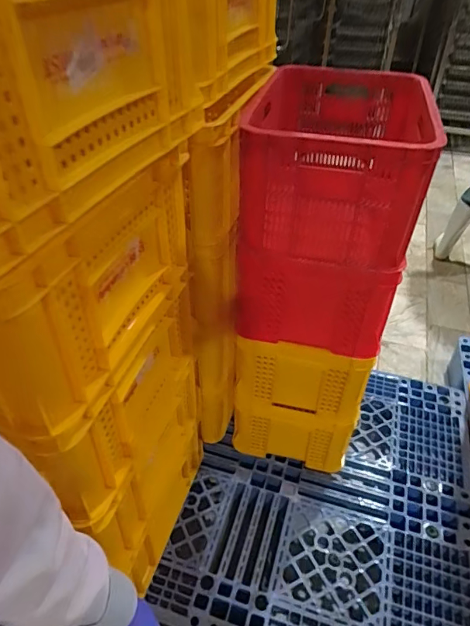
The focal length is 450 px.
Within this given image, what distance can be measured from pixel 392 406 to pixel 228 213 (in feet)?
3.123

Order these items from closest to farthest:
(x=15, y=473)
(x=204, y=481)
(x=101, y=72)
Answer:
(x=15, y=473) → (x=101, y=72) → (x=204, y=481)

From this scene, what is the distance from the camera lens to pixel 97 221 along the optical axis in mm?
568

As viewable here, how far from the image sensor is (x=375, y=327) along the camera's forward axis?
0.986 m

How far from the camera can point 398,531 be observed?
4.012ft

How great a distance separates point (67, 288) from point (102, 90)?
0.233 m

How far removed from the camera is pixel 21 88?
395mm

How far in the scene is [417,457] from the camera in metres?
1.413

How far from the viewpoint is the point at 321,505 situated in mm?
1269

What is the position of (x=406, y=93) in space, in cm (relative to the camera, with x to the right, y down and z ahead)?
(40.1, -51.3, 104.2)

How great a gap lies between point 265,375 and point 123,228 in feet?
2.095

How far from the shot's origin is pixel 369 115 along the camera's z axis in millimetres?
1136

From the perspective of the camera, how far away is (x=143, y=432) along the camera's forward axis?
0.906 metres

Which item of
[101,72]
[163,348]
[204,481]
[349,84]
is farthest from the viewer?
[204,481]

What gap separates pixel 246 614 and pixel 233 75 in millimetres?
1198

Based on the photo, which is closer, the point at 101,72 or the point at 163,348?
the point at 101,72

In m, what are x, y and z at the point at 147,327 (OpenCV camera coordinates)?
(-0.158, 0.027, 0.804)

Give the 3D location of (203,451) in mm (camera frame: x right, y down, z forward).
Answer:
(-100, 434, 1392)

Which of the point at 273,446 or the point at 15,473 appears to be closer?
the point at 15,473

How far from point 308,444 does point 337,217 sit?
0.743m

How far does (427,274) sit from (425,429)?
45.01 inches

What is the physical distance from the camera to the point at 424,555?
1184mm

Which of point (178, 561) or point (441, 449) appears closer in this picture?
point (178, 561)
